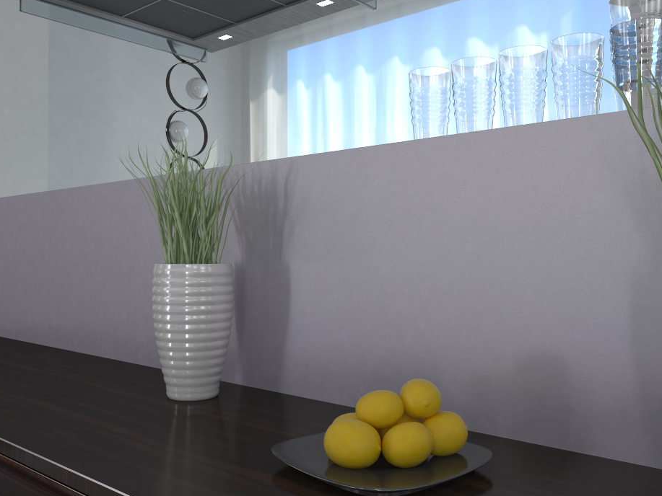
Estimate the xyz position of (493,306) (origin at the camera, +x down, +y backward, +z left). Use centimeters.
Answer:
(8, -93, -24)

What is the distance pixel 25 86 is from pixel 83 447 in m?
3.18

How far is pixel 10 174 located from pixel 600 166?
11.0ft

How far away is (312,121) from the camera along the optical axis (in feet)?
16.8

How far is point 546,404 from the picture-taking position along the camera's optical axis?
2.90 ft

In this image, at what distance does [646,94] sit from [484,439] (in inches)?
20.2

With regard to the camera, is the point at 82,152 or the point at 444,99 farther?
the point at 82,152

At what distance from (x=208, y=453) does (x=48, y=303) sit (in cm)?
118

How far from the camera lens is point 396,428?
29.9 inches

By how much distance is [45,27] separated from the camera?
3593mm

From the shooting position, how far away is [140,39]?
2.58 m

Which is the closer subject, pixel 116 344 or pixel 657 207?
pixel 657 207

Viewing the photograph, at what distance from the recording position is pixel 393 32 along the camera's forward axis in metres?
4.68

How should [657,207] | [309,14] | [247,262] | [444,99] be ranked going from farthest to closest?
[309,14] > [247,262] > [444,99] > [657,207]

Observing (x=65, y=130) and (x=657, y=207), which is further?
(x=65, y=130)

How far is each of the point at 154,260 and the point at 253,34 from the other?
1.49m

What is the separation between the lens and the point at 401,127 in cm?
457

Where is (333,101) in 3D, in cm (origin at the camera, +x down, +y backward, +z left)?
(-115, -499, -2)

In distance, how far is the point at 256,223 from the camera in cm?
126

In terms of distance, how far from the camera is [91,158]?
4.72 m

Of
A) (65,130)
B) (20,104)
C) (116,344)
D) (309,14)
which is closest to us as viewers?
(116,344)

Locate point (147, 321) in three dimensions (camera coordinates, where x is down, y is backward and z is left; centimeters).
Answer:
(17, -151, 43)

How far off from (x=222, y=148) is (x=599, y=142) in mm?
5066
